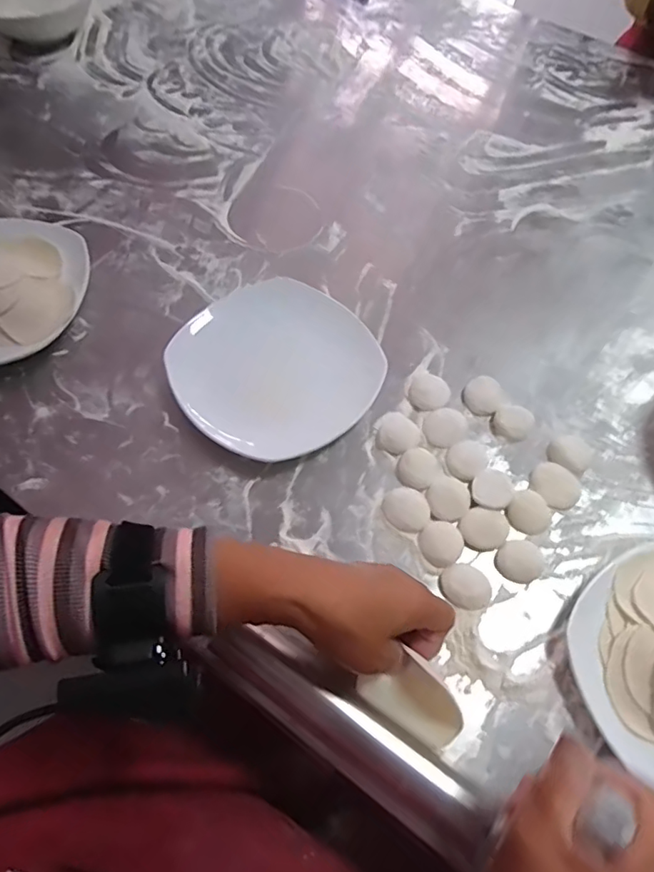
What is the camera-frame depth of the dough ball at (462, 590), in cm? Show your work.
Edges: (438, 587), (492, 587)
Physical size parallel to the image plane ~ 4.1 cm
Size in the image = 492 - 438 = 54 px
Focal length ~ 540 px
Distance from the camera = focal length * physical size / size in the image = 540 * 4.1 / 54 = 41.0 cm
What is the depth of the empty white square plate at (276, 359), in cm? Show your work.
Edges: (201, 432), (346, 307)
Physical size parallel to the image plane ~ 17.6 cm
Size in the image = sqrt((346 - 201)**2 + (432 - 307)**2) = 191 px
Distance from the camera = focal length * physical size / size in the image = 540 * 17.6 / 191 = 49.8 cm
